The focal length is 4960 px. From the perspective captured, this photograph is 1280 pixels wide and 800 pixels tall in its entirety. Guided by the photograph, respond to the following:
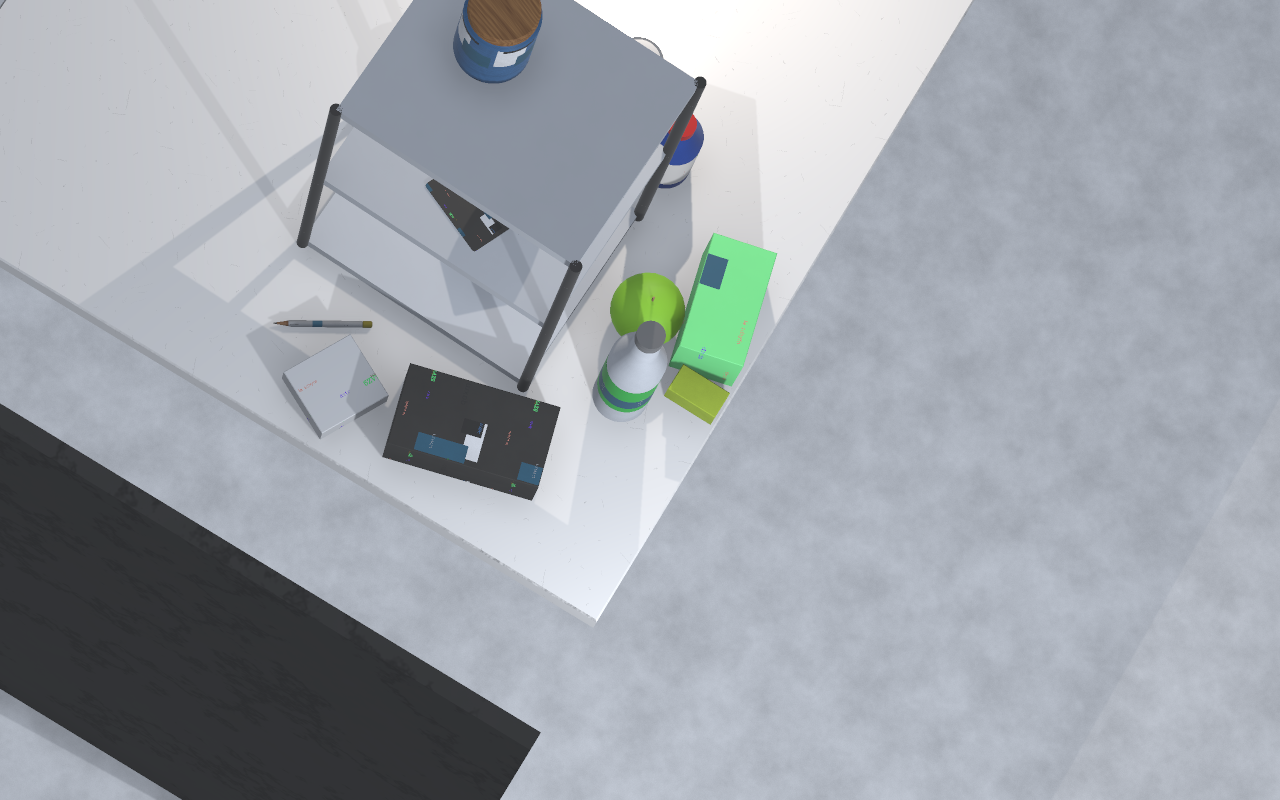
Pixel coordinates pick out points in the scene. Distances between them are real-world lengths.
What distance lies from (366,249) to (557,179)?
456mm

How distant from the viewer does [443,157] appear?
15.785ft

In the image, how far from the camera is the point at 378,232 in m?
5.230

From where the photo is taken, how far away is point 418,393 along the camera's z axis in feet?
16.879

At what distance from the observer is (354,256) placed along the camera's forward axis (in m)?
5.219

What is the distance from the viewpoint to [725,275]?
5202 millimetres

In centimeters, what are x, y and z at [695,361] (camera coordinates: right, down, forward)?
(5.8, -4.0, 520.9)

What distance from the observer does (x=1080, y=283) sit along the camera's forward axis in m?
6.153

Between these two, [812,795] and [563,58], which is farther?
[812,795]

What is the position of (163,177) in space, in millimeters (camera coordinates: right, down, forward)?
(-502, -234, 5229)

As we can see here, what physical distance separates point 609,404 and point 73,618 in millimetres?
623

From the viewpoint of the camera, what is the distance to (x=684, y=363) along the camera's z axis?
5.226 m

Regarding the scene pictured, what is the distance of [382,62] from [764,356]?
1335mm

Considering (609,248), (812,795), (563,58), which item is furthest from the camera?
(812,795)

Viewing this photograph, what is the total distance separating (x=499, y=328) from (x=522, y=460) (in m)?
0.161

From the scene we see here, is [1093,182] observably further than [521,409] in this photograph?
Yes

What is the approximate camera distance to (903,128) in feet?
20.255
